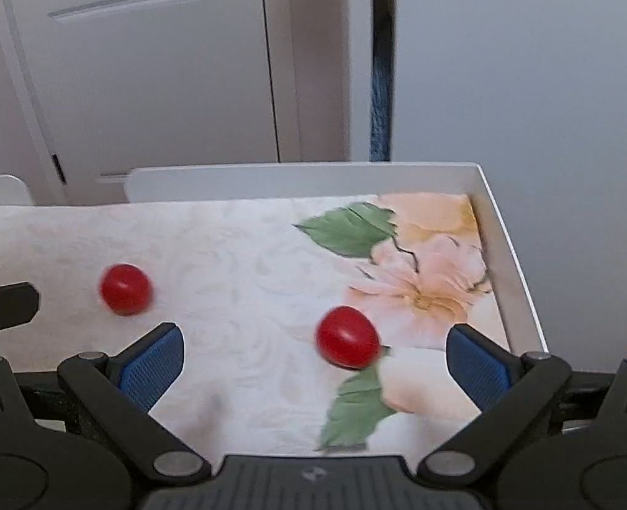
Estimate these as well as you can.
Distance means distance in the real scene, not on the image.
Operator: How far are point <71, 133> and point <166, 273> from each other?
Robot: Best guess: 123.8 cm.
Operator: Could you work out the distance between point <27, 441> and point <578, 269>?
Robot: It's about 57.6 cm.
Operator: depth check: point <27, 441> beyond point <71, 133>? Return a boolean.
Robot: false
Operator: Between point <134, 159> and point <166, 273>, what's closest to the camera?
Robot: Point <166, 273> is in front.
